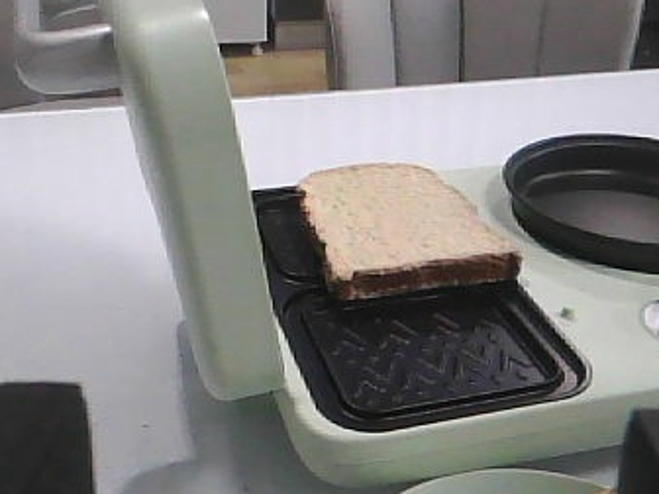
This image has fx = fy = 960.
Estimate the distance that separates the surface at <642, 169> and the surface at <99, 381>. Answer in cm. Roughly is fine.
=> It's about 39 centimetres.
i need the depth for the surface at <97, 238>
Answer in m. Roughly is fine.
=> Close to 0.69 metres.
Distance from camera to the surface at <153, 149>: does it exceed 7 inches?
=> yes
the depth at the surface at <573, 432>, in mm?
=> About 452 millimetres.
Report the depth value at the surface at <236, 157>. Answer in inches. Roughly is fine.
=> That's 13 inches.
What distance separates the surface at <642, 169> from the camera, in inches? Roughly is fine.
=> Depth: 26 inches.
